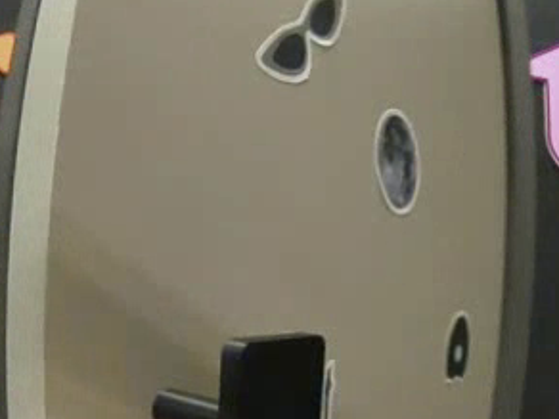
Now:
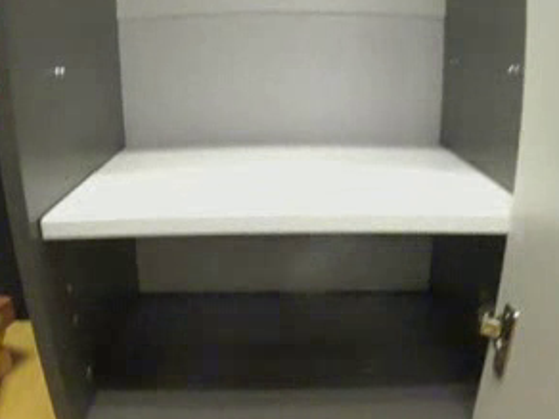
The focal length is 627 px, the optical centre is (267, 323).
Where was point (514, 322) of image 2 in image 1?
out of view
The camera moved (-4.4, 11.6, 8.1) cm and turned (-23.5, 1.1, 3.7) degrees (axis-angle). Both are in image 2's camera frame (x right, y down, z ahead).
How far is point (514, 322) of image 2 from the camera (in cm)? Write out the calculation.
Same point in image 1: out of view, so can't triangulate
Estimated depth ≈ 40.8 cm
